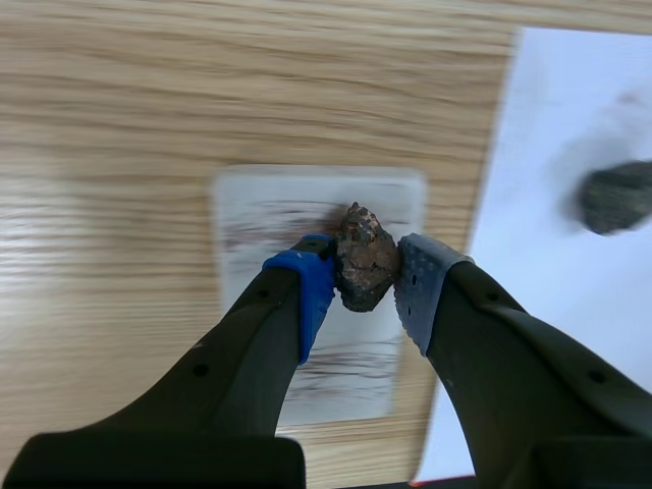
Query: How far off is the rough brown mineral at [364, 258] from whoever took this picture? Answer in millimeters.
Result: It's about 137 mm away.
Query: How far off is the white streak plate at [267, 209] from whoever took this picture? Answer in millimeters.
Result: It's about 116 mm away.
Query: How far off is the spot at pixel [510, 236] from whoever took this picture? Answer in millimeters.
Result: It's about 141 mm away.
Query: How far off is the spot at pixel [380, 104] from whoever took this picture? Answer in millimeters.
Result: It's about 114 mm away.
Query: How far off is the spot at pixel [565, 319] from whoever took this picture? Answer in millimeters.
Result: It's about 163 mm away.
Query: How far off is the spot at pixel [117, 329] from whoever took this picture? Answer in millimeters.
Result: It's about 139 mm away.
